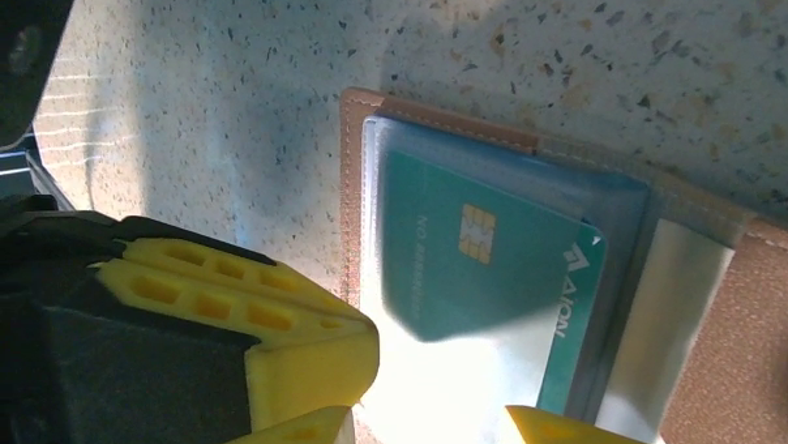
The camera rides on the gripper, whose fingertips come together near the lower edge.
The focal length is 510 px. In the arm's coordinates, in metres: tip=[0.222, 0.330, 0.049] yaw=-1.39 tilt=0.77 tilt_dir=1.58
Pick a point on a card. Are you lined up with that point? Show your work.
Card: at (483, 269)
Going straight down, the gripper lands at: (500, 379)
Error right in the image ≈ -0.005 m
Error up in the image ≈ 0.023 m
Image right, in the arm's axes = (cos(yaw), sin(yaw)) = (cos(-1.39), sin(-1.39)) = (0.180, -0.984)
Image up, in the arm's axes = (-sin(yaw), cos(yaw)) = (0.984, 0.180)
Move = error right × image right + error up × image up = -0.005 × (0.180, -0.984) + 0.023 × (0.984, 0.180) = (0.022, 0.009) m
Target = tip + move = (0.222, 0.330) + (0.022, 0.009) = (0.244, 0.339) m
Length of the move = √(0.022² + 0.009²) = 0.024 m
Lined up (within 0.02 m)? 0.024 ≥ 0.02, so no
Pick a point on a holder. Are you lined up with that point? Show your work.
Holder: at (770, 367)
Going straight down, the gripper lands at: (500, 379)
Error right in the image ≈ 0.045 m
Error up in the image ≈ 0.018 m
Image right, in the arm's axes = (cos(yaw), sin(yaw)) = (cos(-1.39), sin(-1.39)) = (0.180, -0.984)
Image up, in the arm's axes = (-sin(yaw), cos(yaw)) = (0.984, 0.180)
Move = error right × image right + error up × image up = 0.045 × (0.180, -0.984) + 0.018 × (0.984, 0.180) = (0.026, -0.041) m
Target = tip + move = (0.222, 0.330) + (0.026, -0.041) = (0.248, 0.289) m
Length of the move = √(0.026² + (-0.041)²) = 0.049 m
Lined up (within 0.02 m)? 0.049 ≥ 0.02, so no
